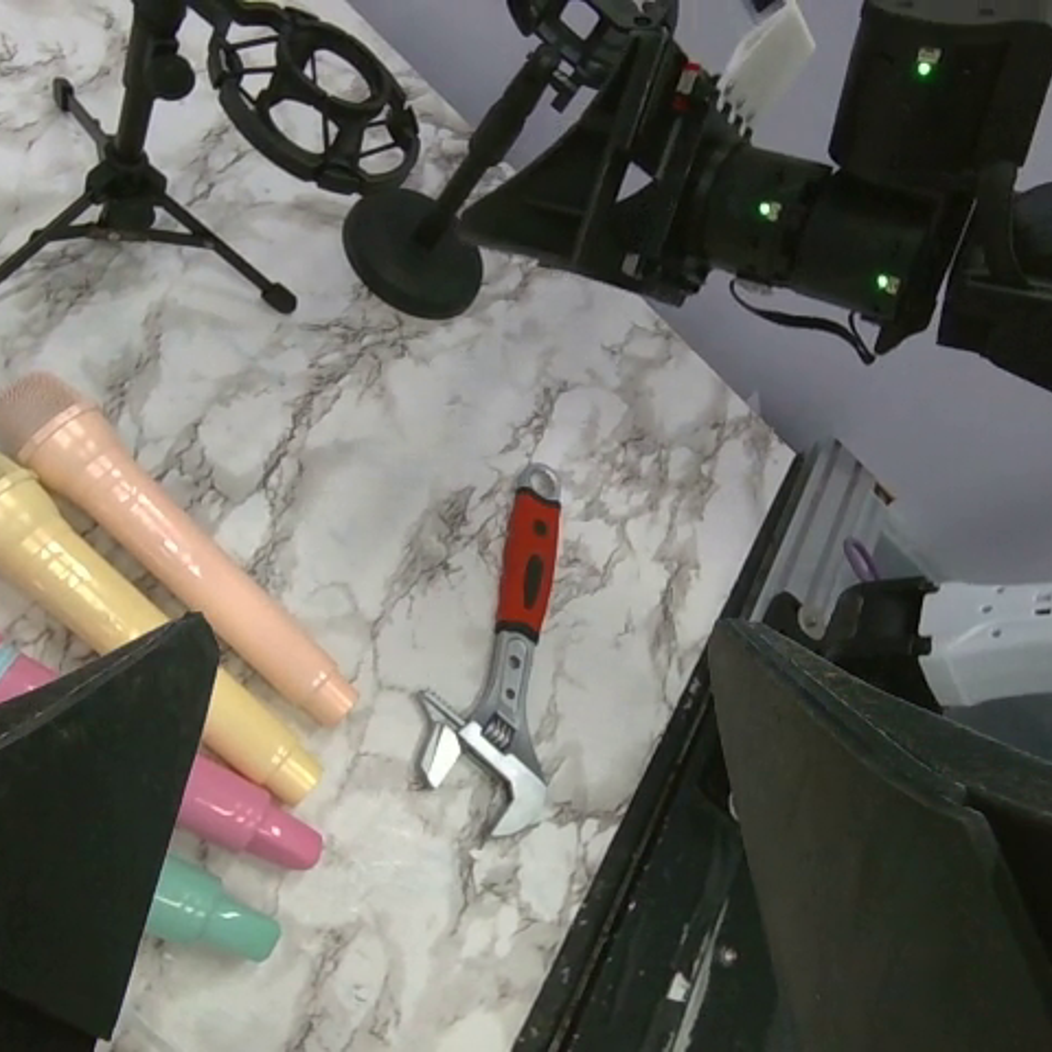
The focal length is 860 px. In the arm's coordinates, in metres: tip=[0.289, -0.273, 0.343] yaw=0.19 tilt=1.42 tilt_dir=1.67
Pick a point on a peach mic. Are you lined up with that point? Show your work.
Peach mic: pixel (47, 426)
Going straight down, the gripper lands at: (149, 881)
Error right in the image ≈ -0.094 m
Error up in the image ≈ 0.190 m
Image right, in the arm's axes = (cos(yaw), sin(yaw)) = (cos(0.19), sin(0.19)) = (0.982, 0.189)
Image up, in the arm's axes = (-sin(yaw), cos(yaw)) = (-0.189, 0.982)
Move = error right × image right + error up × image up = -0.094 × (0.982, 0.189) + 0.190 × (-0.189, 0.982) = (-0.128, 0.169) m
New position = tip + move = (0.289, -0.273) + (-0.128, 0.169) = (0.161, -0.104) m
Distance to move = √((-0.128)² + 0.169²) = 0.212 m
Lined up (within 0.02 m)? 0.212 ≥ 0.02, so no
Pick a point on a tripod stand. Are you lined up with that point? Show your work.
Tripod stand: pixel (126, 185)
Going straight down, the gripper lands at: (149, 881)
Error right in the image ≈ -0.093 m
Error up in the image ≈ 0.339 m
Image right, in the arm's axes = (cos(yaw), sin(yaw)) = (cos(0.19), sin(0.19)) = (0.982, 0.189)
Image up, in the arm's axes = (-sin(yaw), cos(yaw)) = (-0.189, 0.982)
Move = error right × image right + error up × image up = -0.093 × (0.982, 0.189) + 0.339 × (-0.189, 0.982) = (-0.155, 0.315) m
New position = tip + move = (0.289, -0.273) + (-0.155, 0.315) = (0.134, 0.042) m
Distance to move = √((-0.155)² + 0.315²) = 0.351 m
Lined up (within 0.02 m)? 0.351 ≥ 0.02, so no
